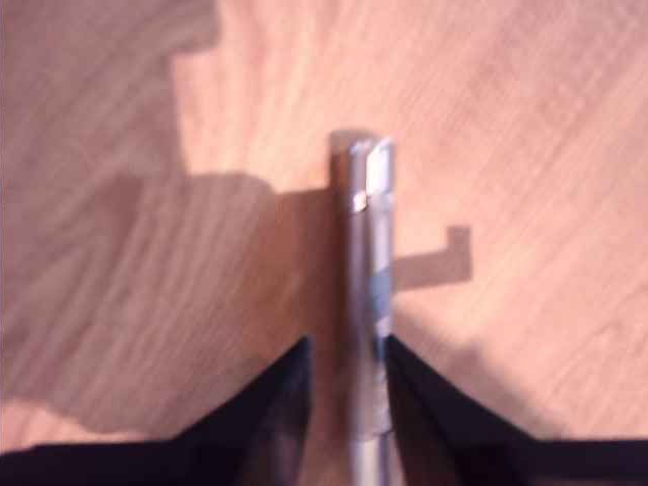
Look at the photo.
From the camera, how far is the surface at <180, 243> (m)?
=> 0.139 metres
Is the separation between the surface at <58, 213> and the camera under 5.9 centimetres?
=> No
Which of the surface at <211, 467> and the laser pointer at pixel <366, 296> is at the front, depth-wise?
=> The surface at <211, 467>
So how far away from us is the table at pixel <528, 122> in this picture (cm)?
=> 15.2 centimetres
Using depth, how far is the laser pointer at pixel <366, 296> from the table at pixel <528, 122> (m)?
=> 0.079 metres
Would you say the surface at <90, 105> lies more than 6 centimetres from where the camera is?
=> Yes
